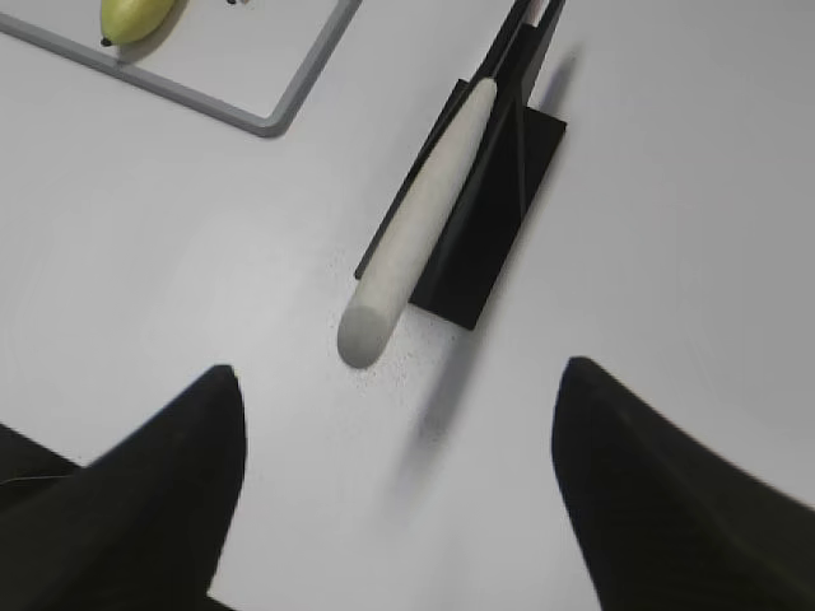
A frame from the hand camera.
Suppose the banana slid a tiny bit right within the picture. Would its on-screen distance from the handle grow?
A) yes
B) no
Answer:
B)
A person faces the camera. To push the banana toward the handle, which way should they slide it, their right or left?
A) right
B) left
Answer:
B)
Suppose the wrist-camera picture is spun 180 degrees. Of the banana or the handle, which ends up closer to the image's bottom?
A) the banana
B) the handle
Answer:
A)
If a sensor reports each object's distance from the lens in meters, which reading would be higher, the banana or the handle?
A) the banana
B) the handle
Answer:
A)
